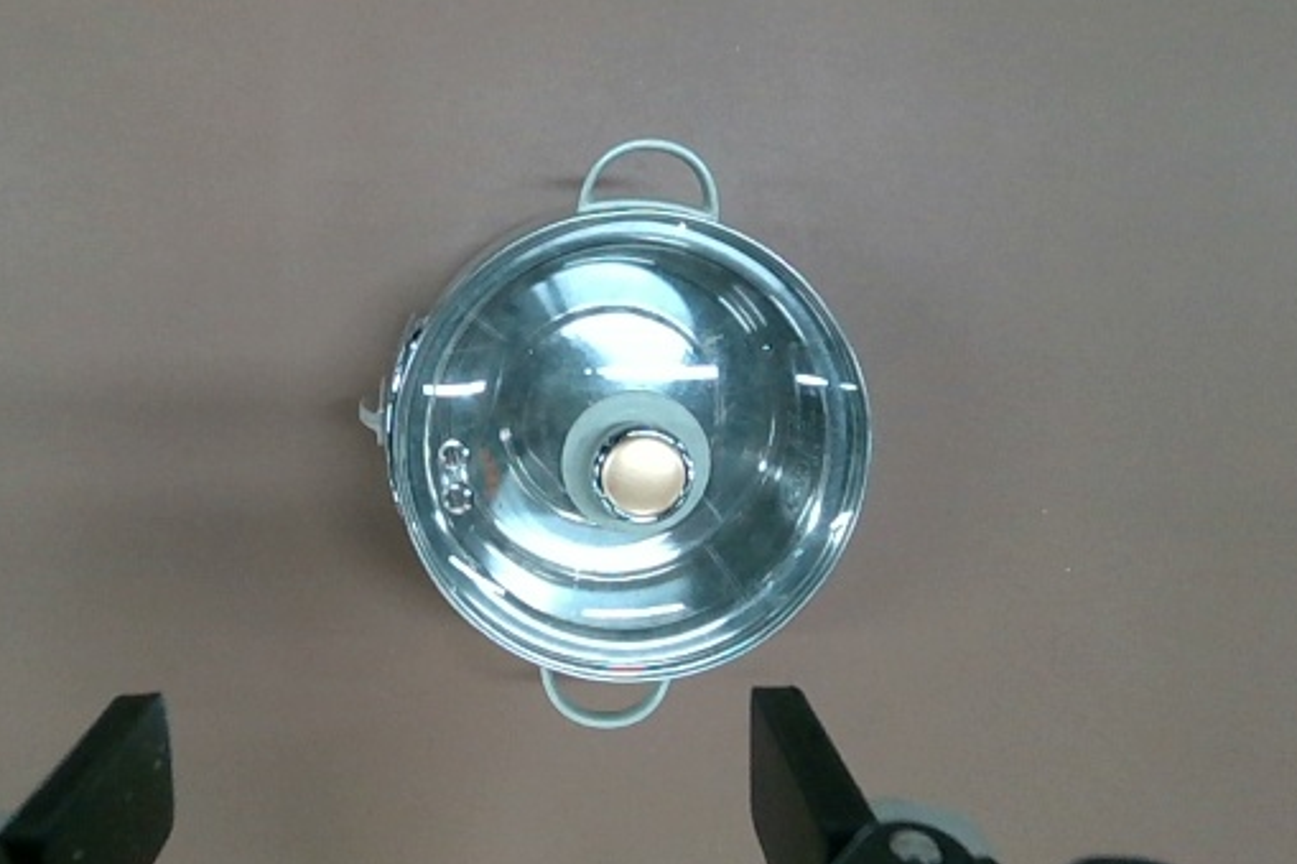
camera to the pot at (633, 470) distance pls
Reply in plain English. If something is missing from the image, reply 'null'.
About 448 millimetres.
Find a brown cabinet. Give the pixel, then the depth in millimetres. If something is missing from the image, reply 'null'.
null
